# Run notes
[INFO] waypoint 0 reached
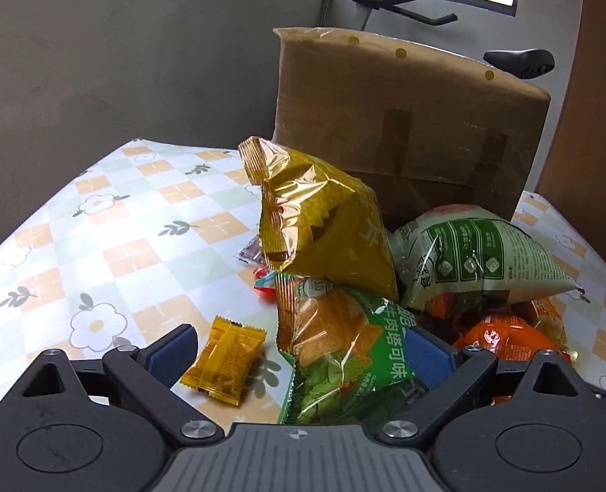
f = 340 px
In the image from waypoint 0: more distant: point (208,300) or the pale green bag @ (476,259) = point (208,300)
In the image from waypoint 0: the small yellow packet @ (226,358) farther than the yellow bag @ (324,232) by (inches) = 1.5
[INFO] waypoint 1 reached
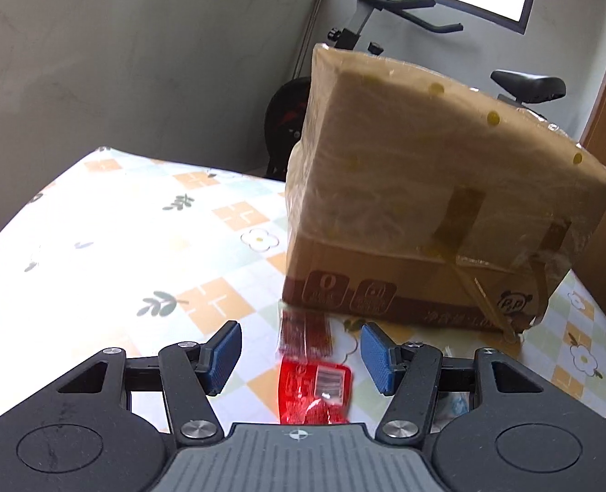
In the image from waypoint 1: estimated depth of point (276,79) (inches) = 55.9
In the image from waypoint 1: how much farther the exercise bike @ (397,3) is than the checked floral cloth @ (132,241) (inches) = 15.1
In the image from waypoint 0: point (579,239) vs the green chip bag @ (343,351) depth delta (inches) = 11.3
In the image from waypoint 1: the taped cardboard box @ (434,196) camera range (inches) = 9.3
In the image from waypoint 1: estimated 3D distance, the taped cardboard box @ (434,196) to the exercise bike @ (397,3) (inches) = 31.5
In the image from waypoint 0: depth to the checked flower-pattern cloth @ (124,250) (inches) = 13.4
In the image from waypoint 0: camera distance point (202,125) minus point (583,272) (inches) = 35.4
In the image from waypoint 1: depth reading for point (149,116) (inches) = 40.8
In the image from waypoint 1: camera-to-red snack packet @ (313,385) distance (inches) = 10.0
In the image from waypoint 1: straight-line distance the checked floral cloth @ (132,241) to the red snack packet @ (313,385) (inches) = 9.5
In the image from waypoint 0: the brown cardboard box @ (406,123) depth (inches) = 12.1
